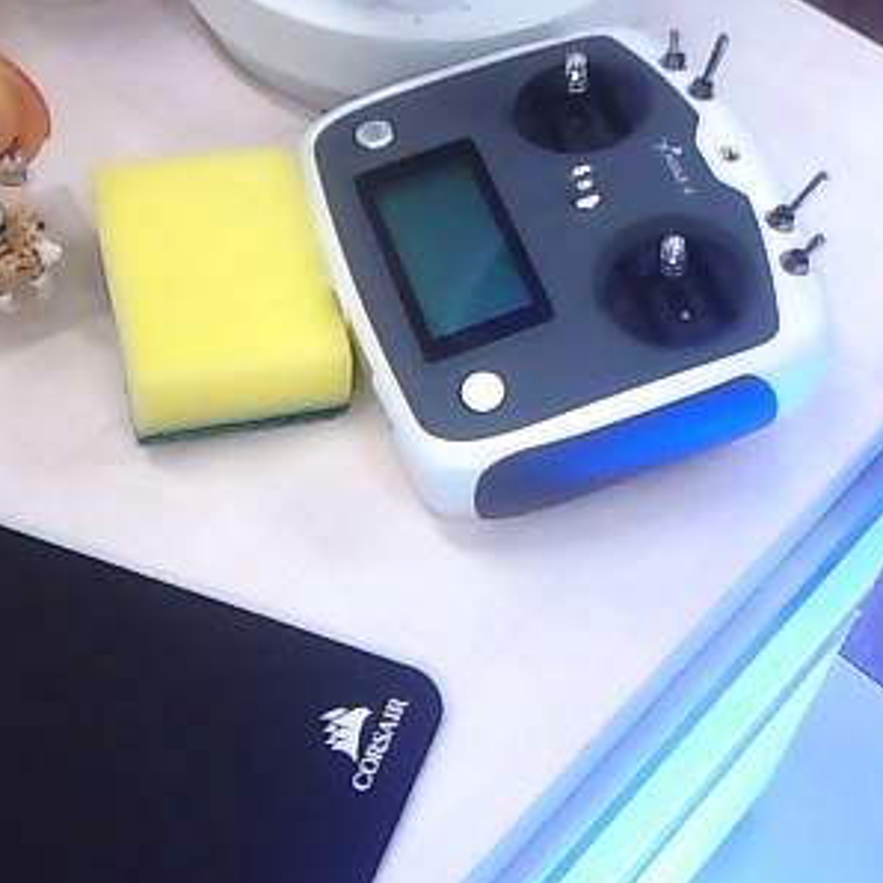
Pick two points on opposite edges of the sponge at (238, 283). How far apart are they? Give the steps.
True size: about 6.8 cm
Edge pixels: (114, 306), (324, 268)
Apparent size = sqrt((324 - 114)^2 + (306 - 268)^2) = 213 px
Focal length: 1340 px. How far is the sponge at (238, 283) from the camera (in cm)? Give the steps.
Distance = focal length * true size / apparent size = 1340 * 6.8 / 213 = 42.8 cm
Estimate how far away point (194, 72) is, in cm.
55.2
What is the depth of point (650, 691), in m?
0.416
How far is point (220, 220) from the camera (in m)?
0.461
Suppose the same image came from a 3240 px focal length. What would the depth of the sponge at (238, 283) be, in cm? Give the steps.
Distance = focal length * true size / apparent size = 3240 * 6.8 / 213 = 103.4 cm
